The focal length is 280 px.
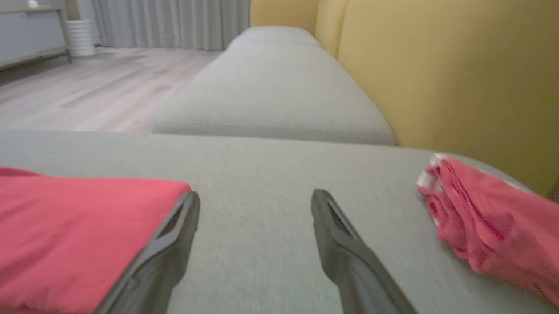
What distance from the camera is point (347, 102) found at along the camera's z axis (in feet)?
2.308

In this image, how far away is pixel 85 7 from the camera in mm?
3086

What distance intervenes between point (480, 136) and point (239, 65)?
700mm

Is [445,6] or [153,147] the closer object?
[153,147]

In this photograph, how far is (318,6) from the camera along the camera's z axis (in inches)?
97.79

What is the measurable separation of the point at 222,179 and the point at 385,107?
0.589 m

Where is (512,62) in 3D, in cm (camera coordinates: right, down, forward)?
(38.1, -15.4, 49.6)

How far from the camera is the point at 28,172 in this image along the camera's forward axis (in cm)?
25.6

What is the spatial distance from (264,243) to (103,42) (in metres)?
4.193

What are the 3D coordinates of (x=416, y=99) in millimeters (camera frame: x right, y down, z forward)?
(285, -120, 627)

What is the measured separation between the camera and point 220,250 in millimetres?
224

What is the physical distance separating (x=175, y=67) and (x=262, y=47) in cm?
153.1

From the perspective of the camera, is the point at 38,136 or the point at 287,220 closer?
the point at 287,220

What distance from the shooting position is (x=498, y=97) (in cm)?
52.2

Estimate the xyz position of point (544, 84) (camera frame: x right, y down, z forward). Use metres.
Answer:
(0.444, -0.122, 0.507)

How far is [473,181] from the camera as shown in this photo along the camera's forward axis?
0.876 ft

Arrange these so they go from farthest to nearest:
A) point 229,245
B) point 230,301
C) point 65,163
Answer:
point 65,163 → point 229,245 → point 230,301

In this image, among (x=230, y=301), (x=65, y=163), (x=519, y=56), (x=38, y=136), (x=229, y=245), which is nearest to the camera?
(x=230, y=301)

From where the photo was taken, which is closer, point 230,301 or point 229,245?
point 230,301

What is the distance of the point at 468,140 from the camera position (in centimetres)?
55.9

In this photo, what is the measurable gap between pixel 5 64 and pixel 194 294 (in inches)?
105.73

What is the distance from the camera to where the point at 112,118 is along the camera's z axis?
1.441m

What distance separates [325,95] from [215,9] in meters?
3.144
